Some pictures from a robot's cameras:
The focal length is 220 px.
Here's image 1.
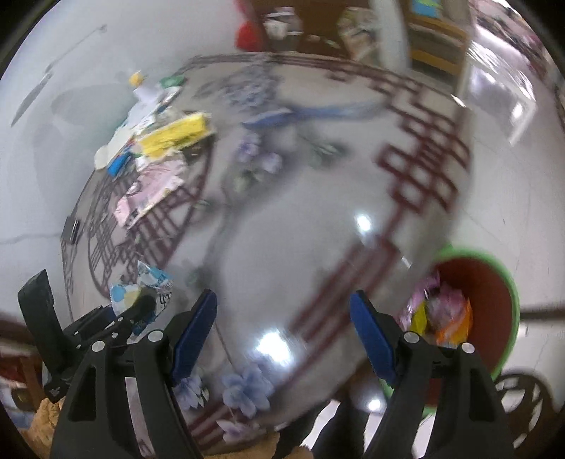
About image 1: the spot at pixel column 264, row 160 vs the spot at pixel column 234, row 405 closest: The spot at pixel column 234, row 405
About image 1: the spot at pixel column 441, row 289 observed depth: 34.5 centimeters
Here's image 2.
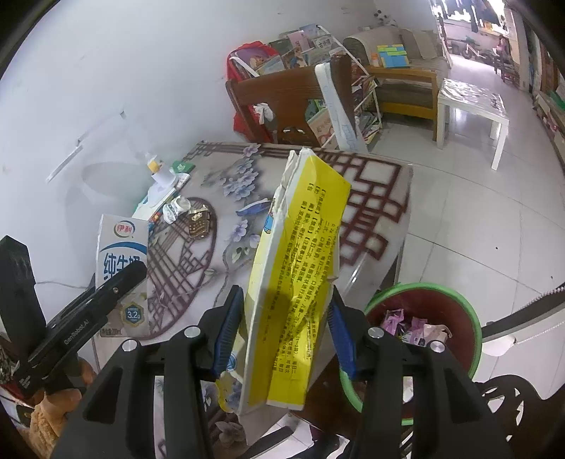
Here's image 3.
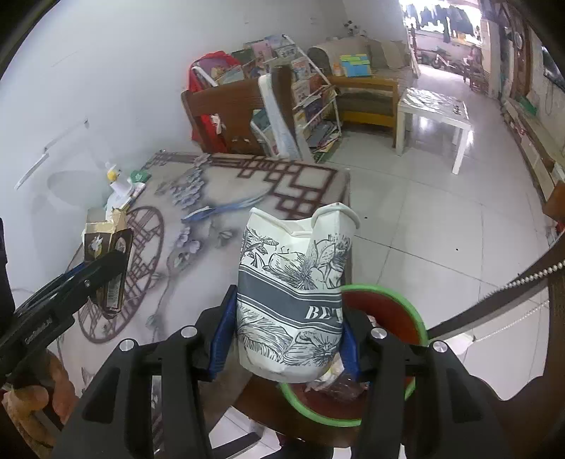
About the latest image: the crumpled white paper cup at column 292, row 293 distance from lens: 9.8 centimeters
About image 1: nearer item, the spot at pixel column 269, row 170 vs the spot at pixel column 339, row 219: The spot at pixel column 339, row 219
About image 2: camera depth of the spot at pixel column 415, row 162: 127.3 centimeters
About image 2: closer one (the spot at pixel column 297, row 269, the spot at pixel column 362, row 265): The spot at pixel column 297, row 269
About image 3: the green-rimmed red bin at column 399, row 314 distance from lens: 32.3 centimeters
